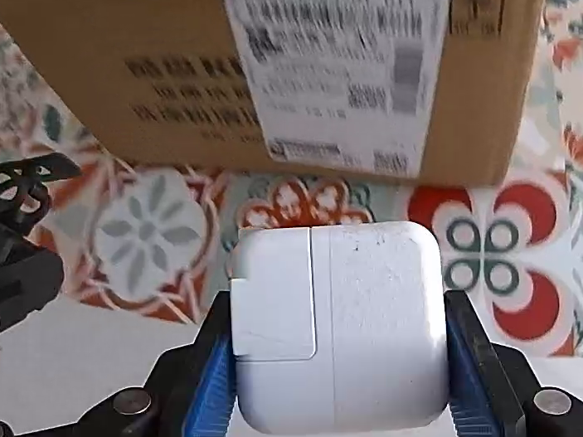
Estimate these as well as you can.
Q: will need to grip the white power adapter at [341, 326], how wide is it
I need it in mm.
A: About 43 millimeters.
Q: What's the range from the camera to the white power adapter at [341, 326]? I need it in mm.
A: Somewhere near 98 millimeters.
